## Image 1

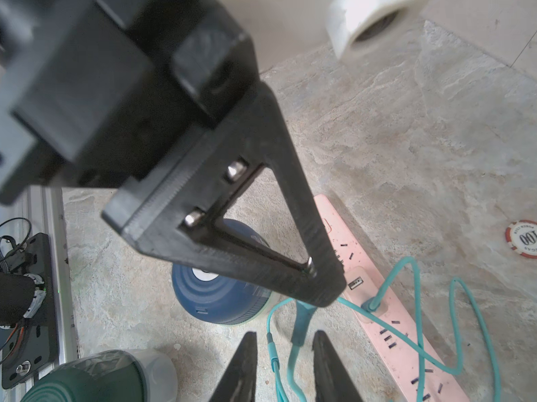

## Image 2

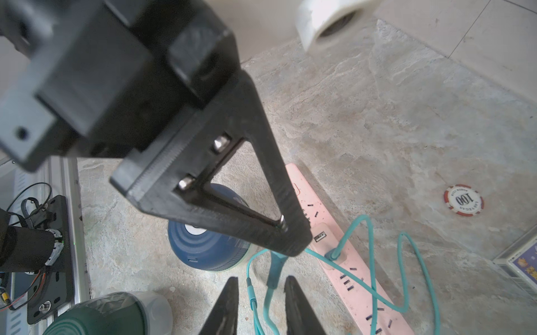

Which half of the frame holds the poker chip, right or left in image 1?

right

